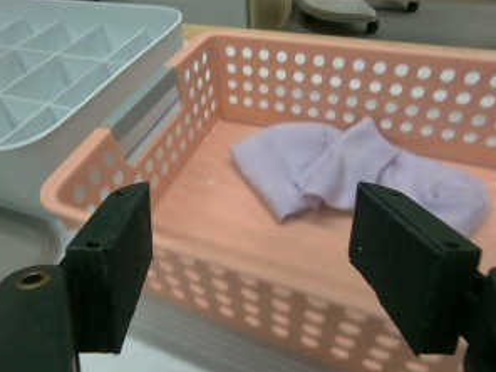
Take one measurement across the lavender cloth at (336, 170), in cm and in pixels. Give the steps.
True size ≈ 17.5 cm
Edge pixels: (236, 163), (478, 181)
Size in pixels = √((478 - 236)² + (181 - 163)²) = 243 px
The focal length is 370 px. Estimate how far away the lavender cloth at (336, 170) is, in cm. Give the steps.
Depth = focal length × true size / size in pixels = 370 × 17.5 / 243 = 26.6 cm
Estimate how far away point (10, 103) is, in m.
0.32
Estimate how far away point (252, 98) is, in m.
0.33
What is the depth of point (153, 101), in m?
0.25
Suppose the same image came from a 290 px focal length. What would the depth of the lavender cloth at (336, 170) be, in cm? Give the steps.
Depth = focal length × true size / size in pixels = 290 × 17.5 / 243 = 20.9 cm
